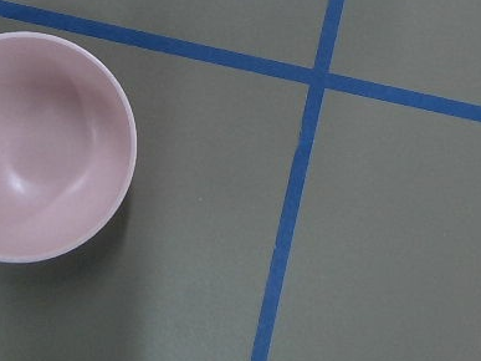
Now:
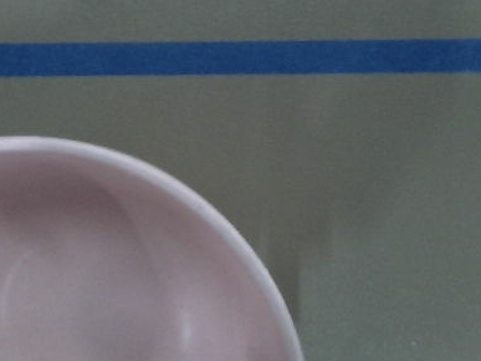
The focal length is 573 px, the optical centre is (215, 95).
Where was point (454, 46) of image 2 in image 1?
[248, 58]
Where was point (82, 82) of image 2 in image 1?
[71, 35]
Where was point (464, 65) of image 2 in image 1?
[251, 68]
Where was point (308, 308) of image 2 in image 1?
[154, 169]
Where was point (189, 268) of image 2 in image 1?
[100, 131]
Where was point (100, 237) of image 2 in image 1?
[61, 106]
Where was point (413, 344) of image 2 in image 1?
[201, 199]
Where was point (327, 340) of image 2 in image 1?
[159, 188]
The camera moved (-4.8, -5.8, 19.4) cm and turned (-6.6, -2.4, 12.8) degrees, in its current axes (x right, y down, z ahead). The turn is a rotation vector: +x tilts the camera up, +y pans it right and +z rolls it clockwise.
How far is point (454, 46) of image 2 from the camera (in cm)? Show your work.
Match in image 1: (248, 58)
Lens distortion: small
Without the rotation = (248, 58) rotated by (6.6, 2.4, -12.8) degrees = (256, -18)
Parallax in x = 256 - 454 = -198 px
Pixels from centre = 256 - 215 = 41 px
Depth = (focal length * move right - pixels from centre * move ahead) / parallax = (573 * (-4.8) - 41 * 19.4) / (-198) = (-2750.4 - 795.4) / (-198) = -3545.8 / (-198) = 17.9 cm
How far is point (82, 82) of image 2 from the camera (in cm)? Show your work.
Match in image 1: (71, 35)
Lens distortion: small
Without the rotation = (71, 35) rotated by (6.6, 2.4, -12.8) degrees = (77, 0)
Parallax in y = 0 - 82 = -82 px
Pixels from centre = 0 - 95 = -95 px
Depth = (focal length * move down - pixels from centre * move ahead) / parallax = (573 * (-5.8) - (-95) * 19.4) / (-82) = (-3323.4 - (-1843)) / (-82) = -1480.4 / (-82) = 18.1 cm
